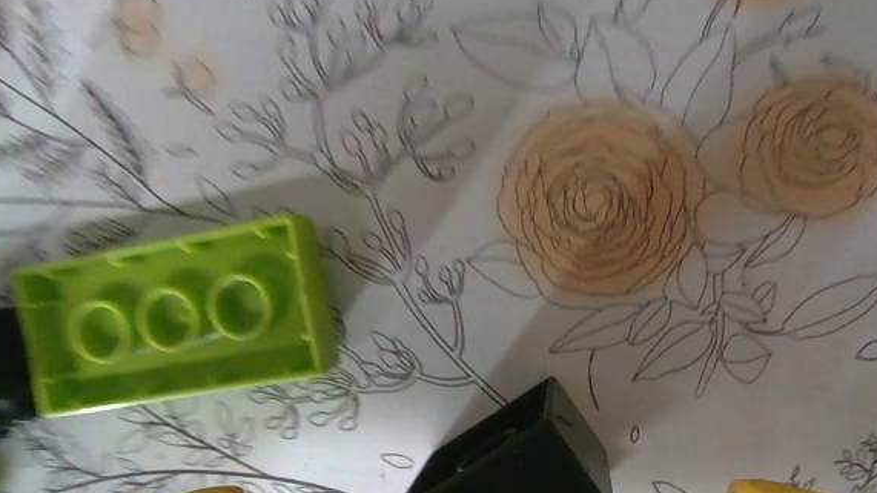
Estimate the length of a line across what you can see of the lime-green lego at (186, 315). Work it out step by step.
Physical span ~ 6.5 cm
Edges: (23, 344), (328, 290)
Span in pixels = sqrt((328 - 23)**2 + (344 - 290)**2) = 310 px
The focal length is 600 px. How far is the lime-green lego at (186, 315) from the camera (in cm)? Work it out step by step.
Distance from the camera = focal length * physical span / span in pixels = 600 * 6.5 / 310 = 12.6 cm
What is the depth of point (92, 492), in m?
0.140
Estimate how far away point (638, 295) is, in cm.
11.9
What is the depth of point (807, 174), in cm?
11.3
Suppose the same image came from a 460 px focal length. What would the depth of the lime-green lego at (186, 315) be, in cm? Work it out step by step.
Distance from the camera = focal length * physical span / span in pixels = 460 * 6.5 / 310 = 9.6 cm
